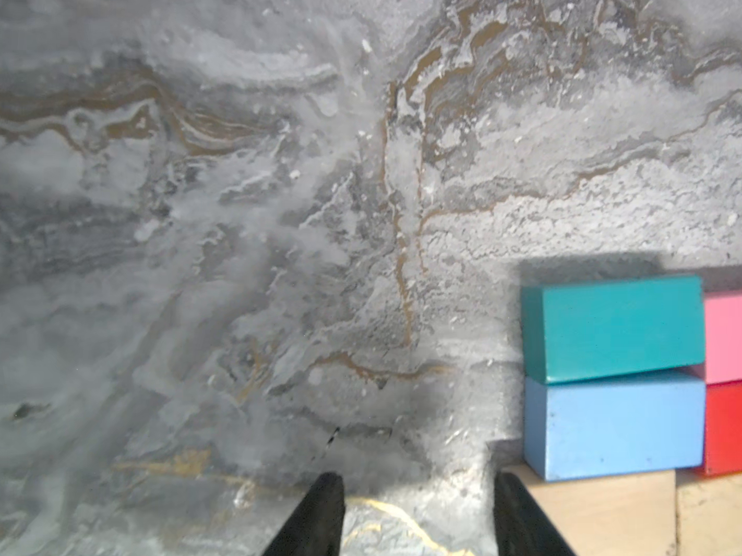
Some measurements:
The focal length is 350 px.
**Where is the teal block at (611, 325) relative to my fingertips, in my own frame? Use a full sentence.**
Your fingertips get to the teal block at (611, 325) if you move the hand 0.062 meters to the right, 0.029 meters up and 0.035 meters forward.

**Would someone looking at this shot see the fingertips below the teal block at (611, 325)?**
Yes.

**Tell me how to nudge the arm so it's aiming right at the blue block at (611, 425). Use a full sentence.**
Relative to where the gripper currently aims, the blue block at (611, 425) lies 0.063 meters to the right and 0.001 meters up.

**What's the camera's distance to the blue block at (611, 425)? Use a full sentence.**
Looking through the camera, the blue block at (611, 425) is about 0.115 meters away.

